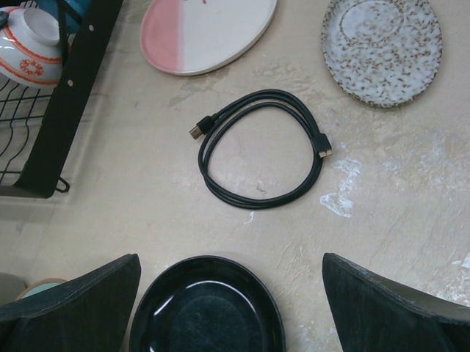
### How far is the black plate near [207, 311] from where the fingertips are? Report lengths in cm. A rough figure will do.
18

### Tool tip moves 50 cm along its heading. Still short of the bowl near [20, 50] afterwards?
no

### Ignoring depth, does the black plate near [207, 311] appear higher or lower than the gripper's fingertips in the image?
lower

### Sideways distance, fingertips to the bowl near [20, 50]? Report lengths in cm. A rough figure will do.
left by 26

